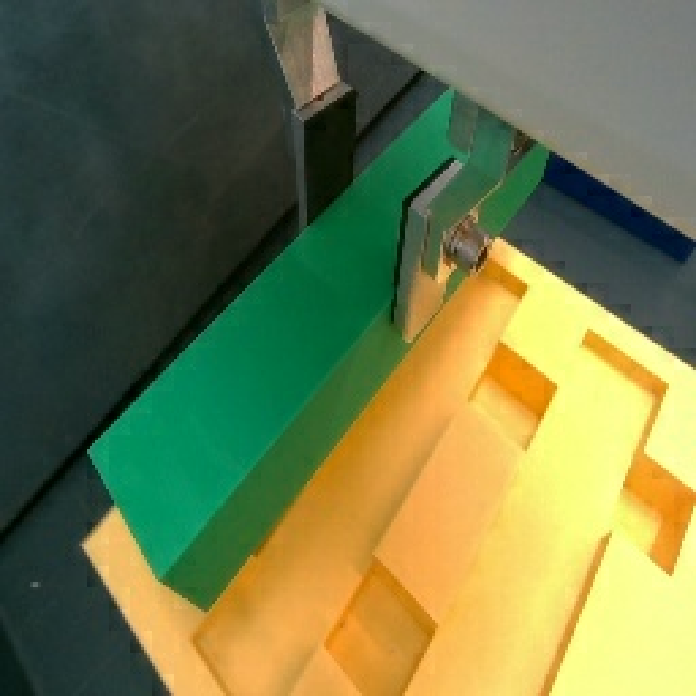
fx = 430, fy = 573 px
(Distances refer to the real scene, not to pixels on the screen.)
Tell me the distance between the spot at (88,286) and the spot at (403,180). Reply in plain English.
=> About 20.3 cm apart.
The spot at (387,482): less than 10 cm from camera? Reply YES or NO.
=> NO.
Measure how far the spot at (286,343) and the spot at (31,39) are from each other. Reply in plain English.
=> Best guess: 23.2 cm.
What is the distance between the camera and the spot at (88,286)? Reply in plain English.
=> The depth is 25.5 cm.
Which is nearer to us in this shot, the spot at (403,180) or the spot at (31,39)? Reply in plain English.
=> Looks like the spot at (403,180).
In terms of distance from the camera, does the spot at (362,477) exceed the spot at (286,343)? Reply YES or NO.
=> YES.
